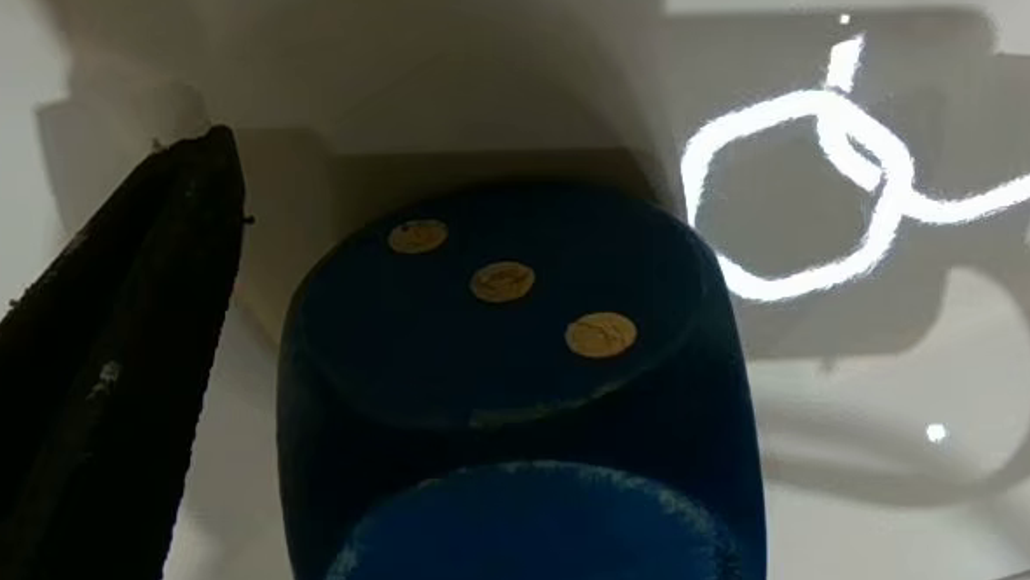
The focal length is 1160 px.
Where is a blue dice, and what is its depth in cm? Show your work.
Position in the image: (517, 411)
Endpoints: (281, 495), (752, 425)
Apparent size = sqrt((752 - 281)^2 + (495 - 425)^2) = 476 px
Actual size ≈ 5.2 cm
Distance = focal length * actual size / apparent size = 1160 * 5.2 / 476 = 12.7 cm
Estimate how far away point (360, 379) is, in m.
0.124
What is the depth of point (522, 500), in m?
0.115
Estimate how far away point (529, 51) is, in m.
0.145
